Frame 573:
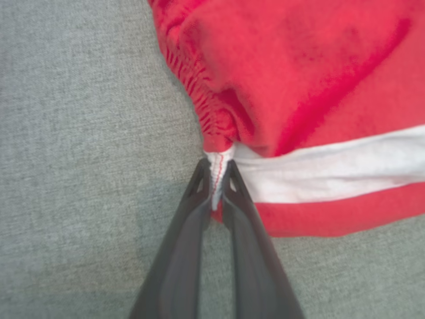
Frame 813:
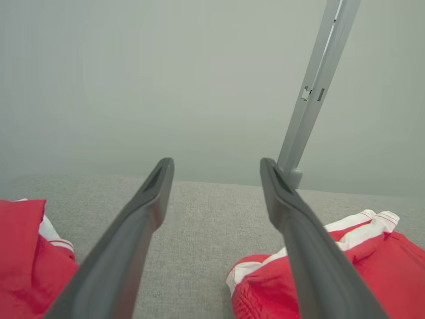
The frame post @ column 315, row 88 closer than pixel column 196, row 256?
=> Nope.
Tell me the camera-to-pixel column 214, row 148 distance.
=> 65.5 centimeters.
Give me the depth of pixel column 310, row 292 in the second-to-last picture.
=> 10.3 centimeters.
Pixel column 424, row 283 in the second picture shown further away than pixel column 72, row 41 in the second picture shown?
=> Nope.
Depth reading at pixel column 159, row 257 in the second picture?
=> 24.6 centimeters.
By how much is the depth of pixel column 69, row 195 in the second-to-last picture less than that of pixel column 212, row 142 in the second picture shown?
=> 54.8 centimeters.
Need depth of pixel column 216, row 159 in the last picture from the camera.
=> 67.6 centimeters.
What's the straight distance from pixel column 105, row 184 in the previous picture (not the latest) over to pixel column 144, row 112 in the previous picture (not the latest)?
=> 3.8 centimeters.
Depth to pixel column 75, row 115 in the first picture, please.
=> 10.1 centimeters.
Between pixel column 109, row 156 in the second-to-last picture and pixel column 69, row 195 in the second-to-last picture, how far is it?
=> 2.5 centimeters.
